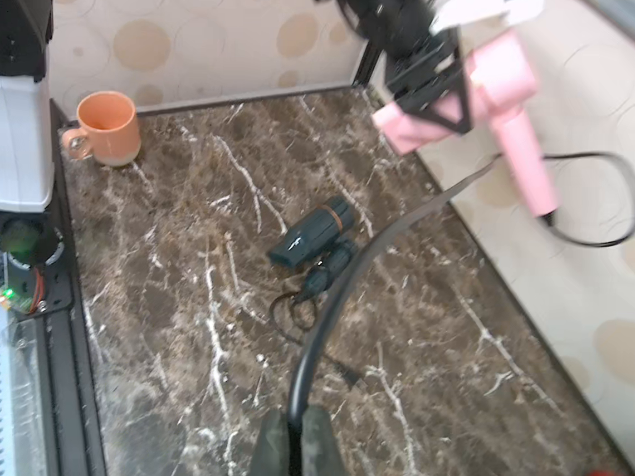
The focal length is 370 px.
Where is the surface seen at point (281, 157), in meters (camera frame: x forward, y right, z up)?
(0.769, -0.076, 0.157)

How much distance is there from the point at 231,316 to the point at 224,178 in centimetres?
25.7

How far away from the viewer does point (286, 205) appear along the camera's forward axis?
0.714 metres

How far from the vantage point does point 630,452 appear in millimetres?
675

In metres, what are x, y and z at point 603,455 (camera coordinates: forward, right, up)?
(0.645, 0.454, -0.322)

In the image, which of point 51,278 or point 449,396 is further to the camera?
point 449,396

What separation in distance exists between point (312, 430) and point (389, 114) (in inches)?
15.66

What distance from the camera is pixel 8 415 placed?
448mm

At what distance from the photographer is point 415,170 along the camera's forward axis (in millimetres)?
855

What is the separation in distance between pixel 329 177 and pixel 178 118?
0.334 metres

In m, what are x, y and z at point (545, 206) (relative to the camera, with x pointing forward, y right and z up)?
(0.438, 0.256, 0.034)

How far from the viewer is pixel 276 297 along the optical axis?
2.035 feet

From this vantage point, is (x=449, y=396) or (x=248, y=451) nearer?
(x=248, y=451)

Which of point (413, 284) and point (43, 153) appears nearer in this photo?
point (43, 153)

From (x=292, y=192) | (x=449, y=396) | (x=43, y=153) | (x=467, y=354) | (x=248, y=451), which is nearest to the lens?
(x=43, y=153)

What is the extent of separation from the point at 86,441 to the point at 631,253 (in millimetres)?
806

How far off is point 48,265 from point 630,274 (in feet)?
2.894

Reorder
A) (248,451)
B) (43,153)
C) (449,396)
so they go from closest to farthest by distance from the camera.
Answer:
(43,153)
(248,451)
(449,396)

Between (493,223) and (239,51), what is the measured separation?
2.094 feet

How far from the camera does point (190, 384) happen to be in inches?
20.58

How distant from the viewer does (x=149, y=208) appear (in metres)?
0.632

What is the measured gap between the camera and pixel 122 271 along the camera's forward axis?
0.570 metres

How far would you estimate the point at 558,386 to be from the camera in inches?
26.90
